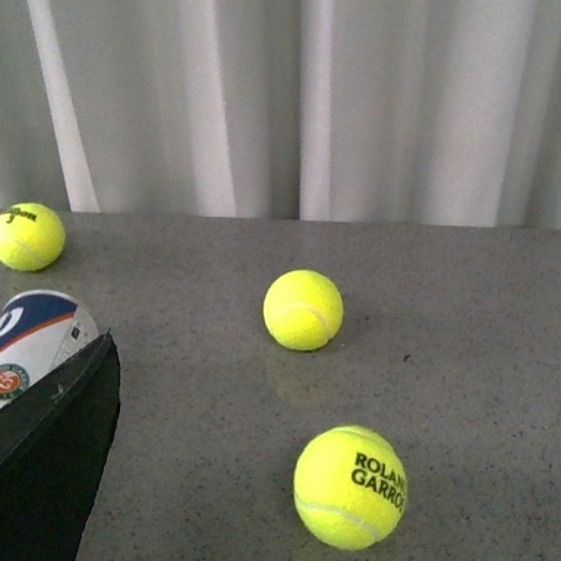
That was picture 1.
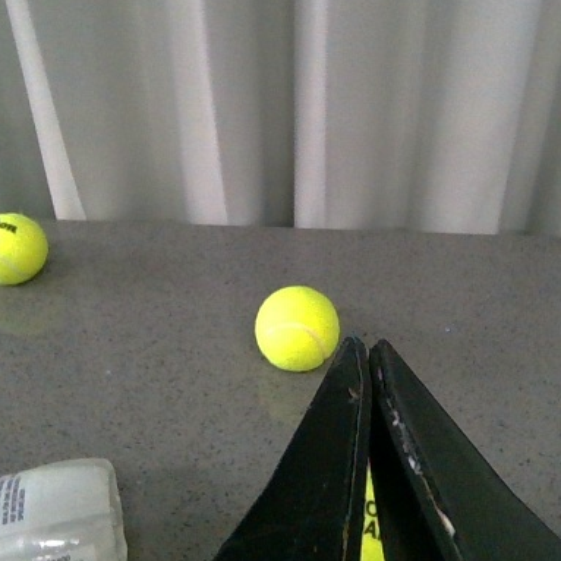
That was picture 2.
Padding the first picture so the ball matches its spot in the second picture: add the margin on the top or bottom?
bottom
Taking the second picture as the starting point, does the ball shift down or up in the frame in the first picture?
down
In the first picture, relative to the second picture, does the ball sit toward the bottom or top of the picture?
bottom
